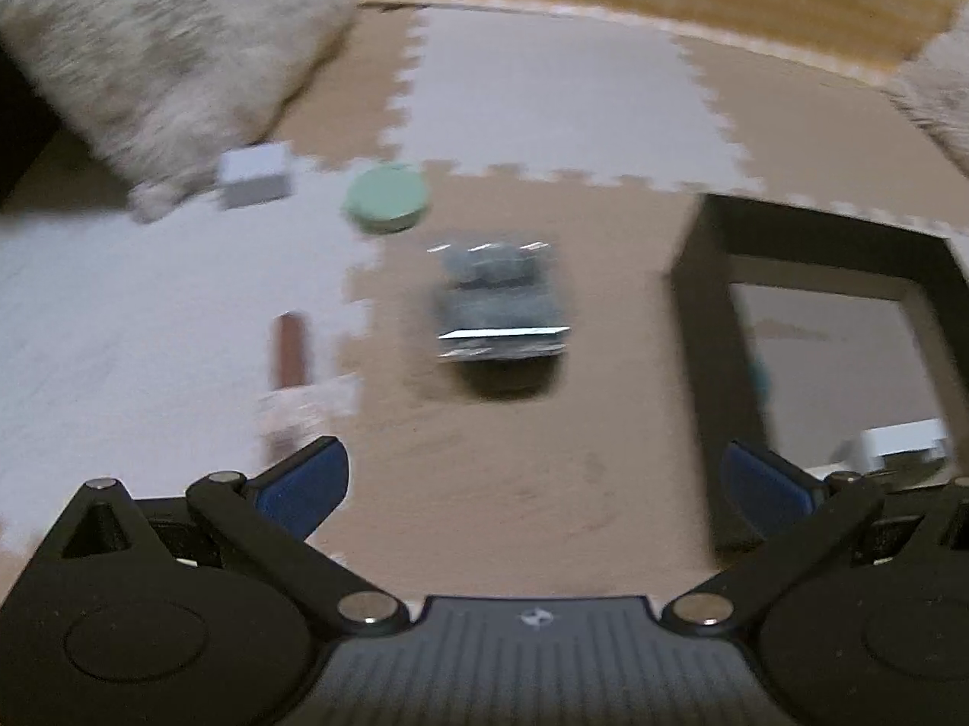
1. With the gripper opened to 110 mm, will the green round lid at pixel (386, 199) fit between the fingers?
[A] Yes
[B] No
[A] Yes
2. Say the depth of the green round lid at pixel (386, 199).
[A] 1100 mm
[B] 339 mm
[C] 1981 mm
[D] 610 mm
[B] 339 mm
